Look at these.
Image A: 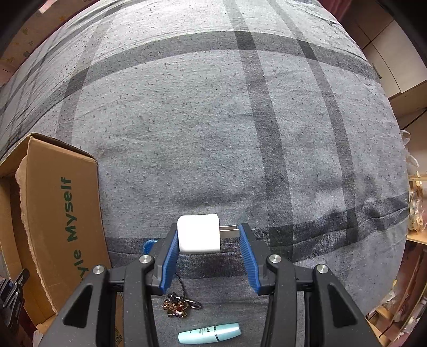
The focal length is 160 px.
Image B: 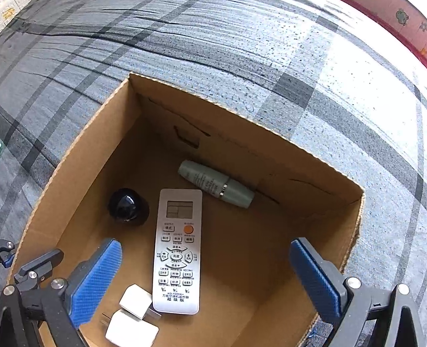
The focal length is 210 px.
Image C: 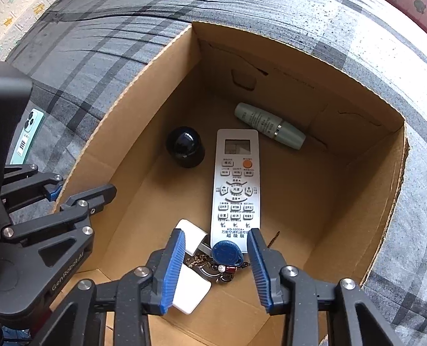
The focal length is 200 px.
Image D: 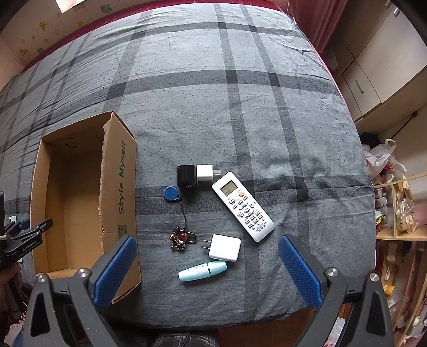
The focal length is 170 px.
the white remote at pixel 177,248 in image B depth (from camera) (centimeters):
19
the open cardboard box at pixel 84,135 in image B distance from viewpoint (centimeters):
14
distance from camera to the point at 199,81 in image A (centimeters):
18
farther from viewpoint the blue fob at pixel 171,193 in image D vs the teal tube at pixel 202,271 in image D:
blue fob
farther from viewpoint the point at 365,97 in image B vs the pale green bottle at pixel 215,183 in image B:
point at 365,97 in image B
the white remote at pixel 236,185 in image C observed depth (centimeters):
20
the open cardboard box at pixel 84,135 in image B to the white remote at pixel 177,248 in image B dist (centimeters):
14
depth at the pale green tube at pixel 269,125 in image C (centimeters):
21
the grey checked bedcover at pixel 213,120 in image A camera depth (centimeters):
18
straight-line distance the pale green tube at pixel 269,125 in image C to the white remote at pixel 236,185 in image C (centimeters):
8
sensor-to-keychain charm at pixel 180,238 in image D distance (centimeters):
29
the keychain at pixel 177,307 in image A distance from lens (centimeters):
16
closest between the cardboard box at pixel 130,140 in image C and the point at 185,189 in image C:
cardboard box at pixel 130,140 in image C
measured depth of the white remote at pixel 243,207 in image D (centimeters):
30
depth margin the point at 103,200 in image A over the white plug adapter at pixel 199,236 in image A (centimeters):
7
